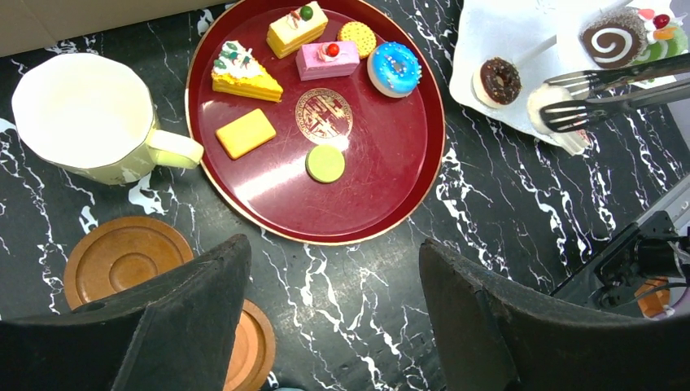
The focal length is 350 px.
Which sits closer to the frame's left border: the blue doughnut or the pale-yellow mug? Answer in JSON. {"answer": "the pale-yellow mug"}
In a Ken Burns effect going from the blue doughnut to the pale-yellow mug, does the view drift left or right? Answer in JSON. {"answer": "left"}
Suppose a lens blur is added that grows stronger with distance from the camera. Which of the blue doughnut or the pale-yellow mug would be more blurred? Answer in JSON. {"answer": "the blue doughnut"}
